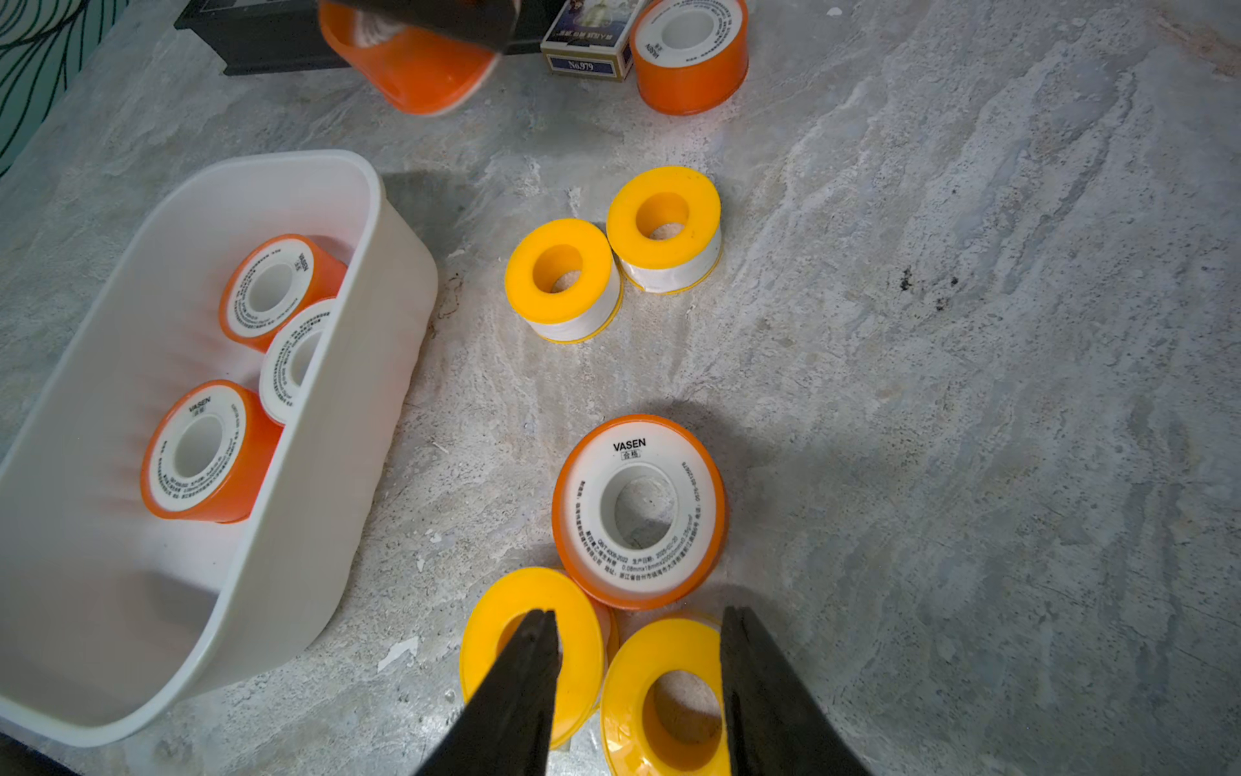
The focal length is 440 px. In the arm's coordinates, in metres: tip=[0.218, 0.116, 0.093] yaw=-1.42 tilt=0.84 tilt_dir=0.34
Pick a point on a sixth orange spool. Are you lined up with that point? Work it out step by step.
Sixth orange spool: pixel (637, 511)
Where the gripper would land if lowered vertically: (670, 605)
Error right in the picture ≈ -0.016 m
Error up in the picture ≈ 0.033 m
Picture right, in the arm's axes = (cos(yaw), sin(yaw)) = (cos(-1.42), sin(-1.42)) = (0.150, -0.989)
Picture up, in the arm's axes = (-sin(yaw), cos(yaw)) = (0.989, 0.150)
Move = error right * picture right + error up * picture up = -0.016 * (0.150, -0.989) + 0.033 * (0.989, 0.150) = (0.030, 0.021) m
New position = tip + move = (0.218, 0.116) + (0.030, 0.021) = (0.248, 0.137) m
Distance to move = sqrt(0.030^2 + 0.021^2) = 0.037 m
Lined up (within 0.02 m)? 0.037 >= 0.02, so no
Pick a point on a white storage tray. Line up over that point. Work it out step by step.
White storage tray: pixel (395, 323)
Where the gripper would land if lowered vertically: (670, 605)
Error right in the picture ≈ -0.137 m
Error up in the picture ≈ 0.119 m
Picture right, in the arm's axes = (cos(yaw), sin(yaw)) = (cos(-1.42), sin(-1.42)) = (0.150, -0.989)
Picture up, in the arm's axes = (-sin(yaw), cos(yaw)) = (0.989, 0.150)
Move = error right * picture right + error up * picture up = -0.137 * (0.150, -0.989) + 0.119 * (0.989, 0.150) = (0.097, 0.153) m
New position = tip + move = (0.218, 0.116) + (0.097, 0.153) = (0.315, 0.269) m
Distance to move = sqrt(0.097^2 + 0.153^2) = 0.181 m
Lined up before the move (within 0.02 m)? 0.181 >= 0.02, so no
